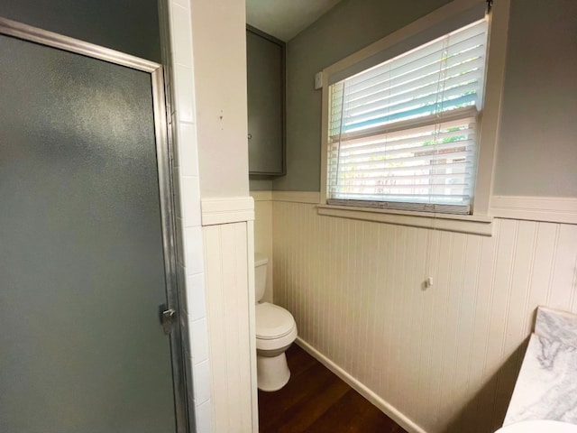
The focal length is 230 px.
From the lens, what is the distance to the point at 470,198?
1005 millimetres

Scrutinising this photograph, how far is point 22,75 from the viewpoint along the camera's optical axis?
62 cm

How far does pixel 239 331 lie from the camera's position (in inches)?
39.7

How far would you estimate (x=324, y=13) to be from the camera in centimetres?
147

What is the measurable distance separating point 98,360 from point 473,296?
1.45 m

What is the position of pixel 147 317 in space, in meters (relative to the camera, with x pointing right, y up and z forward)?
(-0.52, -0.37, 0.85)

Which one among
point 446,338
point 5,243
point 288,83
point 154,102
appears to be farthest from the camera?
point 288,83

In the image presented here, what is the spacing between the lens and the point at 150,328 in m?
0.86

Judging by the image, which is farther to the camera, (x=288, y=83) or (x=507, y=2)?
(x=288, y=83)

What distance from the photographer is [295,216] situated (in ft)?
6.13

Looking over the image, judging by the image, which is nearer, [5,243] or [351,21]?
[5,243]

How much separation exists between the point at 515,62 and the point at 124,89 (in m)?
1.38

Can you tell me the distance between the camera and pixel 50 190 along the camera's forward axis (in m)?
0.67

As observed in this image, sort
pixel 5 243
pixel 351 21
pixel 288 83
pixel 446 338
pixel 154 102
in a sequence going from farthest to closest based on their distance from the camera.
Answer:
1. pixel 288 83
2. pixel 351 21
3. pixel 446 338
4. pixel 154 102
5. pixel 5 243

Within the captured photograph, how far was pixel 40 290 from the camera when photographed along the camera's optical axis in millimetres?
668

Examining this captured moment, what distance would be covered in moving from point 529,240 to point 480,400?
73cm

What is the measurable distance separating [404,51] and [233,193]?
1089 mm

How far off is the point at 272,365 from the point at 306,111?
1.79 m

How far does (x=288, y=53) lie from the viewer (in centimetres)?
177

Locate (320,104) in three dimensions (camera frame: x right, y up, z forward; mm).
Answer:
(218, 766, 1587)

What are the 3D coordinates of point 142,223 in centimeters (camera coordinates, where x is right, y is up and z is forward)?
(-51, -2, 82)

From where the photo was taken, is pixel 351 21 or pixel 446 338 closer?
pixel 446 338

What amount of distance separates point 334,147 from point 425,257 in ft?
2.80
